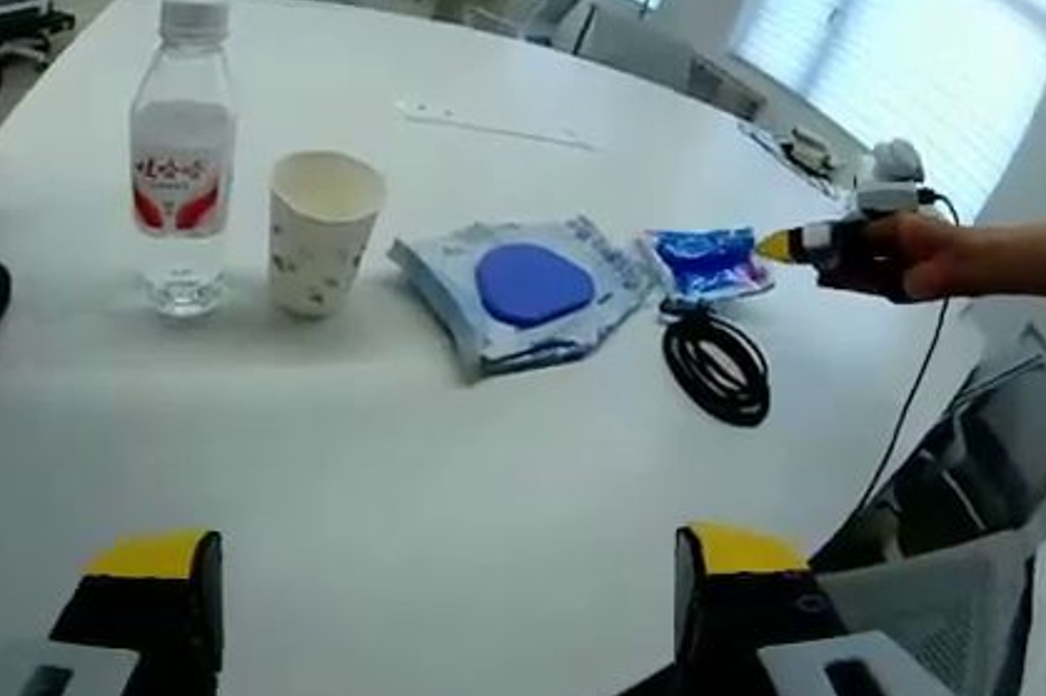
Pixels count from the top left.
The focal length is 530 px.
**Question:** With columns numbered from the left edge, is the column shift that would bring the paper cup near (323, 230) to the centre negative or positive?
**Answer:** positive

**Question:** Suppose the blue disc near (523, 290) and the paper cup near (323, 230) switched positions. On which side of the paper cup near (323, 230) would the blue disc near (523, 290) then be, right or left?
**Answer:** left

**Question:** If you extend the line from the blue snack packet near (710, 260) through the blue disc near (523, 290) beyond the blue disc near (523, 290), does it keep heading right or left horizontally?
**Answer:** left

**Question:** If they were matching objects, which would take up fewer pixels in this wrist-camera shot, the paper cup near (323, 230) or the blue snack packet near (710, 260)?
**Answer:** the blue snack packet

**Question:** Would the paper cup near (323, 230) need a longer hook than the blue disc near (523, 290) to pull it in to the camera?
**Answer:** no

